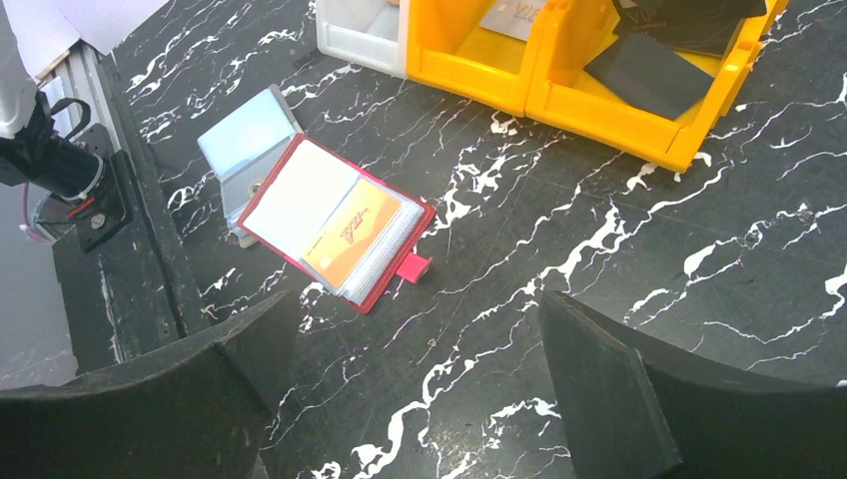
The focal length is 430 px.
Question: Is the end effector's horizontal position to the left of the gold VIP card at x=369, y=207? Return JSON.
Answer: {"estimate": false}

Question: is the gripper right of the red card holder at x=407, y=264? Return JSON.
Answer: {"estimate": true}

